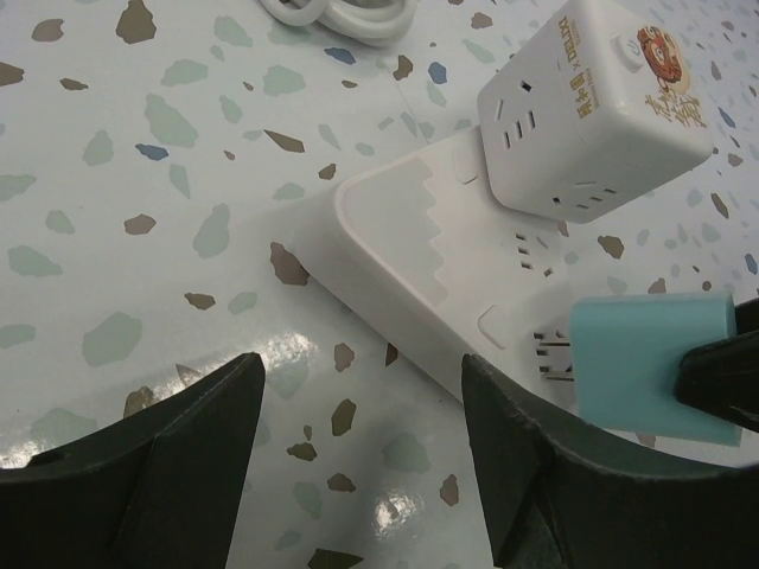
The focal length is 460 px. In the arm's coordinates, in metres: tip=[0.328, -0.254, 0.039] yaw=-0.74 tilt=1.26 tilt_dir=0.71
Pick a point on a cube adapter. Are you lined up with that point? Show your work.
Cube adapter: at (588, 113)
Spot straight below the gripper: (335, 382)
Offset right in the image ≈ 0.051 m
Offset up in the image ≈ 0.068 m
Image right, in the arm's axes = (cos(yaw), sin(yaw)) = (cos(-0.74), sin(-0.74)) = (0.738, -0.674)
Image up, in the arm's axes = (-sin(yaw), cos(yaw)) = (0.674, 0.738)
Move = offset right × image right + offset up × image up = 0.051 × (0.738, -0.674) + 0.068 × (0.674, 0.738) = (0.083, 0.016) m
Goal = tip + move = (0.328, -0.254) + (0.083, 0.016) = (0.411, -0.238) m
Distance to move = √(0.083² + 0.016²) = 0.085 m
Lined up (within 0.02 m)? 0.085 ≥ 0.02, so no
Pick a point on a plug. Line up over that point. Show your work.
Plug: at (650, 368)
Spot straight below the gripper: (335, 382)
Offset right in the image ≈ 0.072 m
Offset up in the image ≈ -0.005 m (measured parallel to the ground, though from here the point appears above the landing spot)
Image right, in the arm's axes = (cos(yaw), sin(yaw)) = (cos(-0.74), sin(-0.74)) = (0.738, -0.674)
Image up, in the arm's axes = (-sin(yaw), cos(yaw)) = (0.674, 0.738)
Move = offset right × image right + offset up × image up = 0.072 × (0.738, -0.674) + (-0.005) × (0.674, 0.738) = (0.050, -0.052) m
Goal = tip + move = (0.328, -0.254) + (0.050, -0.052) = (0.378, -0.306) m
Distance to move = √(0.050² + (-0.052)²) = 0.072 m
Lined up before the move (within 0.02 m)? 0.072 ≥ 0.02, so no
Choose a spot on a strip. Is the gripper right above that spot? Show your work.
Strip: at (452, 280)
Spot straight below the gripper: (335, 382)
Offset right in the image ≈ 0.028 m
Offset up in the image ≈ 0.029 m
Image right, in the arm's axes = (cos(yaw), sin(yaw)) = (cos(-0.74), sin(-0.74)) = (0.738, -0.674)
Image up, in the arm's axes = (-sin(yaw), cos(yaw)) = (0.674, 0.738)
Move = offset right × image right + offset up × image up = 0.028 × (0.738, -0.674) + 0.029 × (0.674, 0.738) = (0.040, 0.003) m
Goal = tip + move = (0.328, -0.254) + (0.040, 0.003) = (0.368, -0.251) m
Distance to move = √(0.040² + 0.003²) = 0.040 m
Lined up (within 0.02 m)? 0.040 ≥ 0.02, so no
